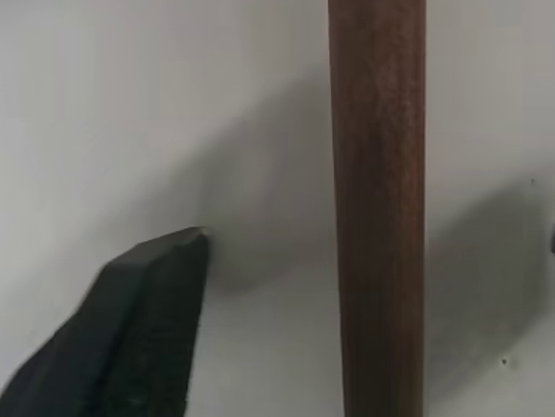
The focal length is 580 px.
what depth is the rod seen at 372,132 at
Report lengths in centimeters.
~7.8 cm.

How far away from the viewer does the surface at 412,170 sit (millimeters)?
~80 mm.

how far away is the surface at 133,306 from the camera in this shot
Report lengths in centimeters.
~7.3 cm.

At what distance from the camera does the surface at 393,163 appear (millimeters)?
~79 mm.

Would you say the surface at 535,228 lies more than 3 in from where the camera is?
Yes.

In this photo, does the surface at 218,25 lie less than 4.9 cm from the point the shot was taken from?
No.

